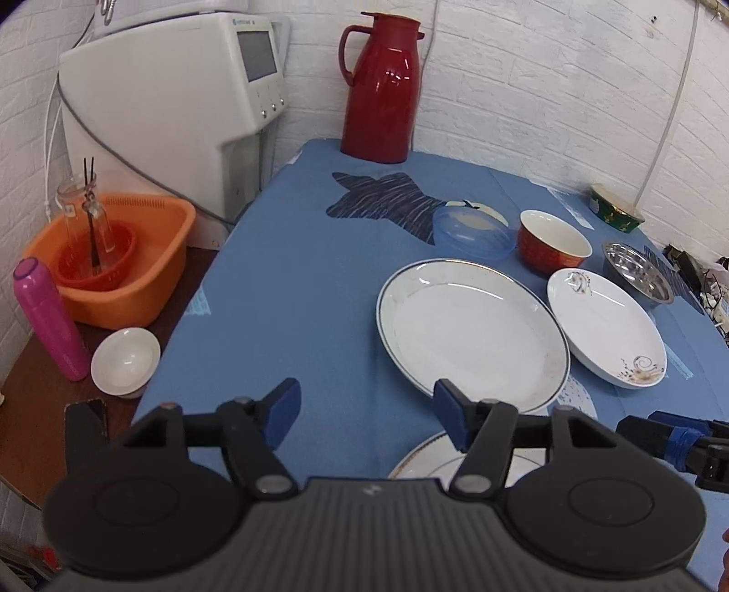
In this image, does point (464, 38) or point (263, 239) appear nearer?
point (263, 239)

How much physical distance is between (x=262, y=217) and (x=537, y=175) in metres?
0.66

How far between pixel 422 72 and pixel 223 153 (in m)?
0.43

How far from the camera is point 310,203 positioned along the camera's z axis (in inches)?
17.47

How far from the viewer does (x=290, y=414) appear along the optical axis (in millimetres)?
122

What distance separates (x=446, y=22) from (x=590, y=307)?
60.6cm

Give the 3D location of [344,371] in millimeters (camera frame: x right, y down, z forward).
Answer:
(-25, 53, 258)

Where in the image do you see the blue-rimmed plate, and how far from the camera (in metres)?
(472,328), 0.300 metres

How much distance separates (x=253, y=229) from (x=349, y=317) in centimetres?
17.5

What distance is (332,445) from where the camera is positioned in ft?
0.70

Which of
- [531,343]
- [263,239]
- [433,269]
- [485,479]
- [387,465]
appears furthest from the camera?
[263,239]

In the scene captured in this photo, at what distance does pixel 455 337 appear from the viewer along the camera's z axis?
290mm

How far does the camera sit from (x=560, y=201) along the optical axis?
66.4 centimetres

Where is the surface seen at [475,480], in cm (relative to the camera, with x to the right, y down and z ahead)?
(2.0, 3.7, 6.1)

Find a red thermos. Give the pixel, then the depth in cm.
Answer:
(381, 86), 52.4 cm

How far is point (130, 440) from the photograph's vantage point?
6.6 centimetres

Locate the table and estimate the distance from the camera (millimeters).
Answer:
(296,282), 324 millimeters

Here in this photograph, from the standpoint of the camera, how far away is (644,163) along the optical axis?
0.65 m

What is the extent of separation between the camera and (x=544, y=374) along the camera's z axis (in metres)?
0.27

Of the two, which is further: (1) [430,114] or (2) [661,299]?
(1) [430,114]
